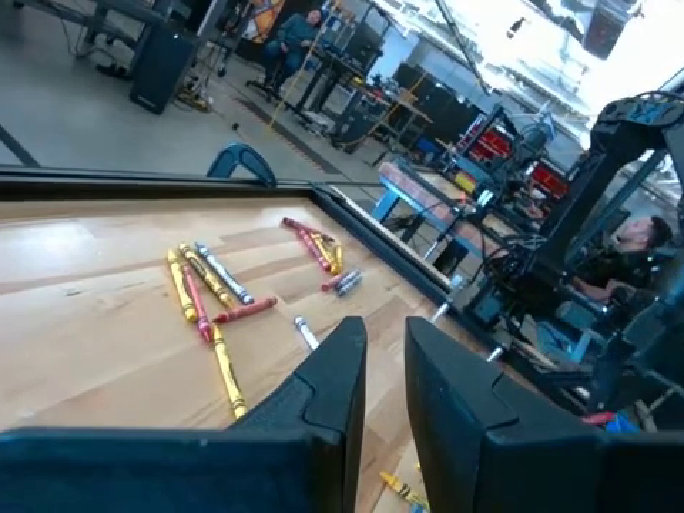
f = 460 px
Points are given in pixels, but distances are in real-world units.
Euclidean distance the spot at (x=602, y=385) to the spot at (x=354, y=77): 4.451 m
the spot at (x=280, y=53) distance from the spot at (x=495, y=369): 4.814 m
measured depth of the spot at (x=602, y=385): 0.489 m
